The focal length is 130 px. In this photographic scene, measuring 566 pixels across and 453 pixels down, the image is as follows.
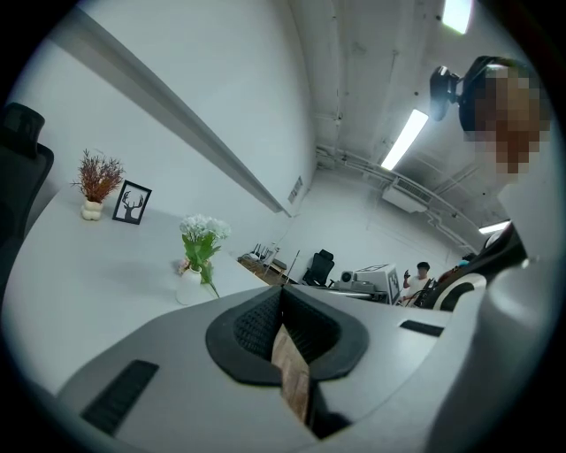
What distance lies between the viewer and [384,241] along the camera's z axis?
2635 mm

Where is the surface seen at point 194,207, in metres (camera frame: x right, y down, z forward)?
(-0.807, -0.145, 1.092)

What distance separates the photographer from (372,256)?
2636 mm

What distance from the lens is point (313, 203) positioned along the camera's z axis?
3214mm

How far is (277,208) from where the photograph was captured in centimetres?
263.7

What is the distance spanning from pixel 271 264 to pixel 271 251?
282 mm

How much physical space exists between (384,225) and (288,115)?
9.908 ft

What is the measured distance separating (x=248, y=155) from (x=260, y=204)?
37.55 inches

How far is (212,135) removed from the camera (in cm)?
85.0

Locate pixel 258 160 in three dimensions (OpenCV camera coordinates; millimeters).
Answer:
(-254, -683, 1361)

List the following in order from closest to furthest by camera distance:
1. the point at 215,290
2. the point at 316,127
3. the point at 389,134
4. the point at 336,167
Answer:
the point at 215,290, the point at 389,134, the point at 316,127, the point at 336,167

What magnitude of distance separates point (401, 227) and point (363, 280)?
3629 mm

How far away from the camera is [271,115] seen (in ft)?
3.845

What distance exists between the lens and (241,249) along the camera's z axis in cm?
216.9

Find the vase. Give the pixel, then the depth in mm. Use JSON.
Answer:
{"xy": [188, 288], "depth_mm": 316}

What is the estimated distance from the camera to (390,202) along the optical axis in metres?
2.628

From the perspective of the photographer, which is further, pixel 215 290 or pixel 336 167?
pixel 336 167

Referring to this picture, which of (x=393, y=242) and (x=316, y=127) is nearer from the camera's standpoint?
(x=316, y=127)
